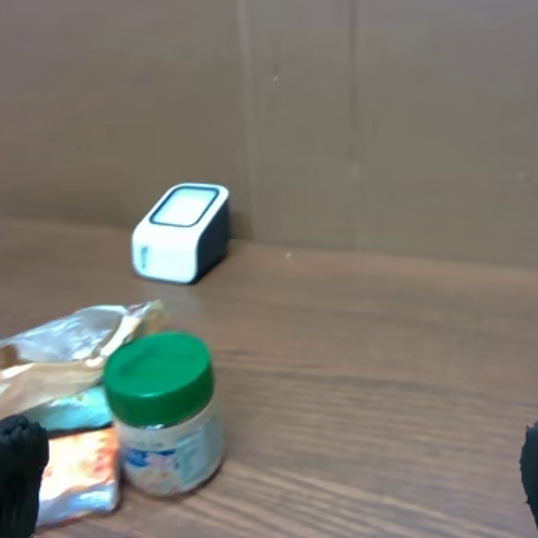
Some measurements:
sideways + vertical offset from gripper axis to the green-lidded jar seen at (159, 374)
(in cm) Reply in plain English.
It's 8.0 centimeters to the left and 10.6 centimeters down.
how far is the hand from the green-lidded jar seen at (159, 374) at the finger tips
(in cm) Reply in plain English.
My estimate: 21.0 centimeters.
